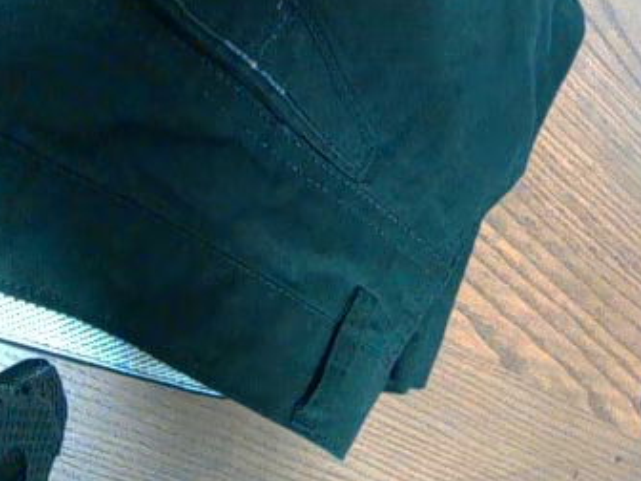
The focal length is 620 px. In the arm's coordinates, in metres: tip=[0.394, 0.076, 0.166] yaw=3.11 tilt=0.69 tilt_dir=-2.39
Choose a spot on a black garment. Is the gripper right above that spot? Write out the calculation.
Black garment: at (124, 113)
Spot straight below the gripper: (161, 276)
Offset right in the picture ≈ -0.013 m
Offset up in the picture ≈ 0.052 m
Picture right, in the arm's axes = (cos(yaw), sin(yaw)) = (cos(3.11), sin(3.11)) = (-1.000, 0.032)
Picture up, in the arm's axes = (-sin(yaw), cos(yaw)) = (-0.032, -1.000)
Move = offset right × picture right + offset up × picture up = -0.013 × (-1.000, 0.032) + 0.052 × (-0.032, -1.000) = (0.011, -0.052) m
Target = tip + move = (0.394, 0.076) + (0.011, -0.052) = (0.405, 0.024) m
Length of the move = √(0.011² + (-0.052)²) = 0.053 m
Lined up (within 0.02 m)? 0.053 ≥ 0.02, so no
